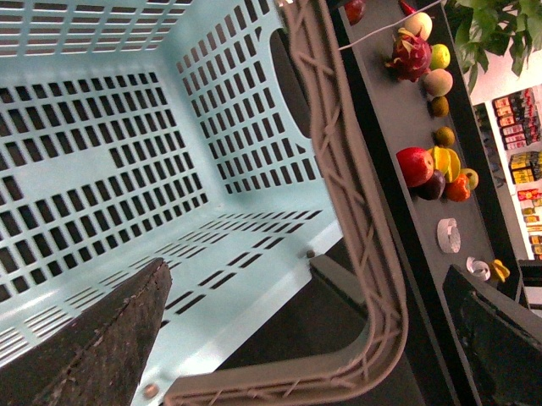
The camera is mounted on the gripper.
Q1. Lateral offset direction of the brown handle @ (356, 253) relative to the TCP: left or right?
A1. My answer: right.

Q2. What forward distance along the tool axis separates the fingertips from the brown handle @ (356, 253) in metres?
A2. About 0.011 m along the axis.

